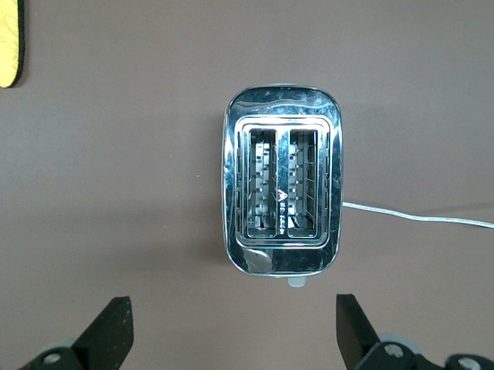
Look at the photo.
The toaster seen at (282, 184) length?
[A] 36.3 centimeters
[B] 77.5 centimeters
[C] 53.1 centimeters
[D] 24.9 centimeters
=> D
